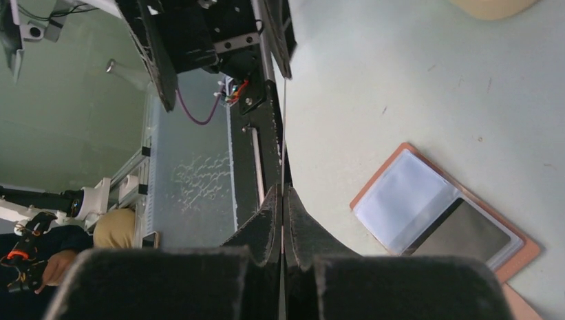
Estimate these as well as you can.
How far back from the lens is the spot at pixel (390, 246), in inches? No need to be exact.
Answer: 12 inches
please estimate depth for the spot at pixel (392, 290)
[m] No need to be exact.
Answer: 0.03 meters
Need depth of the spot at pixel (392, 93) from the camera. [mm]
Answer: 373 millimeters
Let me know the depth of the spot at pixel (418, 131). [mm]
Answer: 338 millimeters
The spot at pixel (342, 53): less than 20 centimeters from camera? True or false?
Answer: false
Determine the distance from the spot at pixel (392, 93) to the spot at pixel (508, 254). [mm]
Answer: 214 millimeters
